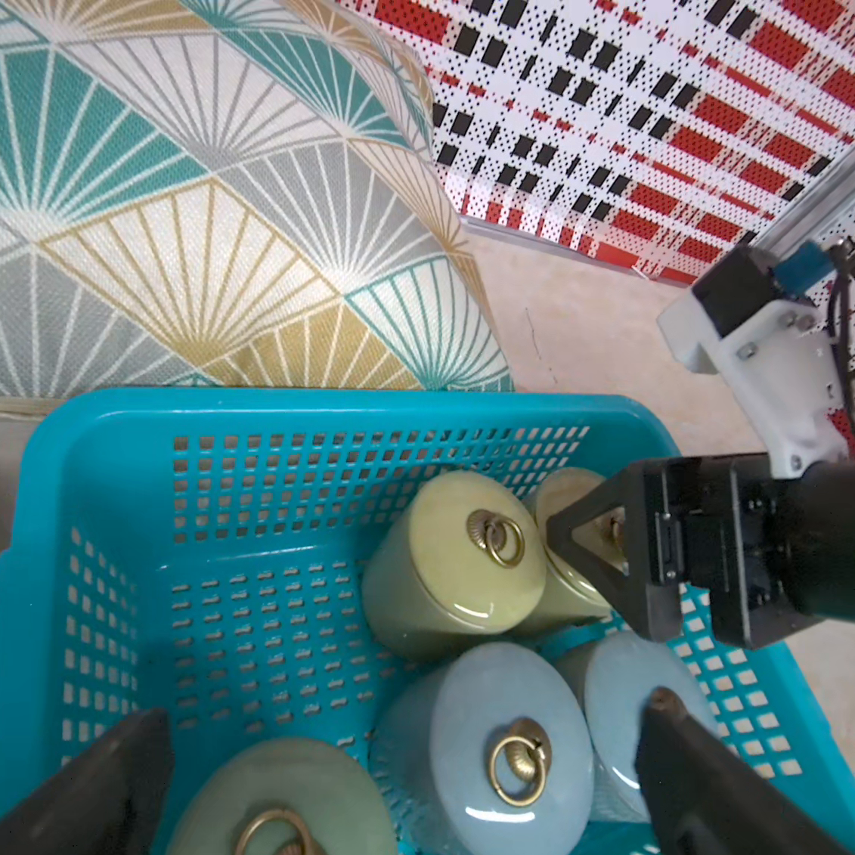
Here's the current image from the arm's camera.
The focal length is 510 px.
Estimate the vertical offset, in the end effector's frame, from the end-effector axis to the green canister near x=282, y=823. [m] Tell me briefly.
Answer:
Just 0.09 m down.
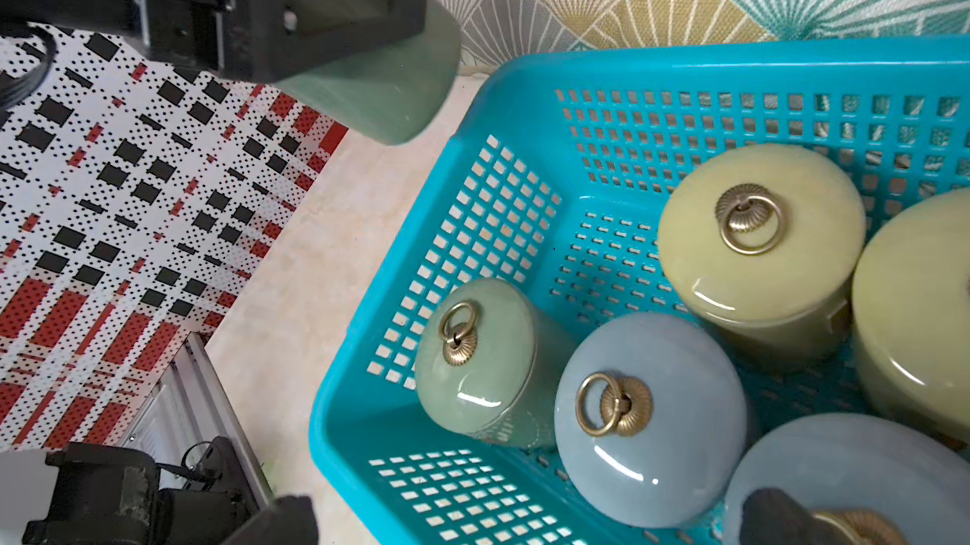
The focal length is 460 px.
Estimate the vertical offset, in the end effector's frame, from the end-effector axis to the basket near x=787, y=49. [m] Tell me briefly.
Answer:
Just 0.08 m up.
